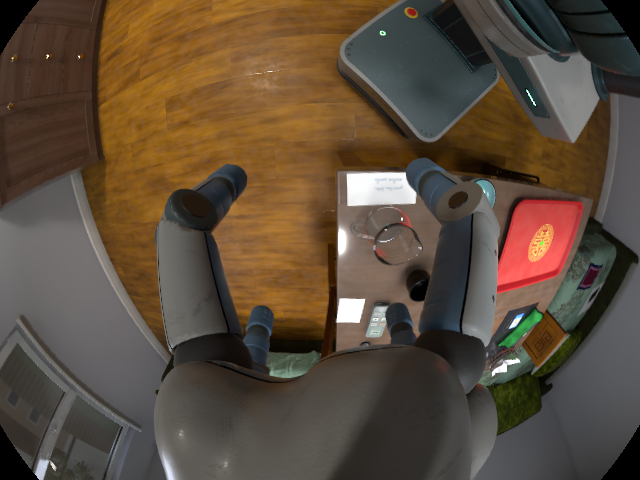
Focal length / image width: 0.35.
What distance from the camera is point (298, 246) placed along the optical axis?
113.5 cm

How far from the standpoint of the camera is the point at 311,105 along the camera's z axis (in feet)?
2.662

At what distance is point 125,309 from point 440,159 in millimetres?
2536

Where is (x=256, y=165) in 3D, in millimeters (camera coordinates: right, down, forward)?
(-286, -336, 939)

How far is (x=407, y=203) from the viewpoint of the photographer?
0.376 meters

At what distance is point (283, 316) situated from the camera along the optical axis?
139.3 centimetres

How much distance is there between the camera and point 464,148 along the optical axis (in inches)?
33.77

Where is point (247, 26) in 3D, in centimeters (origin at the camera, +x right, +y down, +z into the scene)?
(-31.7, -93.4, 61.6)

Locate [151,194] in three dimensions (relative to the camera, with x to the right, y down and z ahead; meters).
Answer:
(-0.959, -0.259, 0.997)

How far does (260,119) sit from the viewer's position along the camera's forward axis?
0.839 m

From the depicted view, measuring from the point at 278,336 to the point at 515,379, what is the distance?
2259 mm

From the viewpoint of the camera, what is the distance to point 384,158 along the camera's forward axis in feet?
2.993

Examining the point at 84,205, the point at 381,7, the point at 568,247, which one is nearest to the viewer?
the point at 568,247

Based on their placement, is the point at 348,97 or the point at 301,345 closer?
the point at 348,97

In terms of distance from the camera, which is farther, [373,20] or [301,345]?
[301,345]

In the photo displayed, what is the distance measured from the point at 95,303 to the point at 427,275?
209.0 centimetres

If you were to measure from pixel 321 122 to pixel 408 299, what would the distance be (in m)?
0.757

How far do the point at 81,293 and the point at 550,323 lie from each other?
9.023 feet

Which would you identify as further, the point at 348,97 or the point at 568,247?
the point at 348,97

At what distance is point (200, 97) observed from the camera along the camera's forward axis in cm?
77.3

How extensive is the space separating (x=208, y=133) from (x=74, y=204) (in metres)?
1.265

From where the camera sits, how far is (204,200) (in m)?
0.079

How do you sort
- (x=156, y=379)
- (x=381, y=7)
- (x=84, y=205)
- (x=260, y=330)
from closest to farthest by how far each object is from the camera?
1. (x=260, y=330)
2. (x=381, y=7)
3. (x=84, y=205)
4. (x=156, y=379)
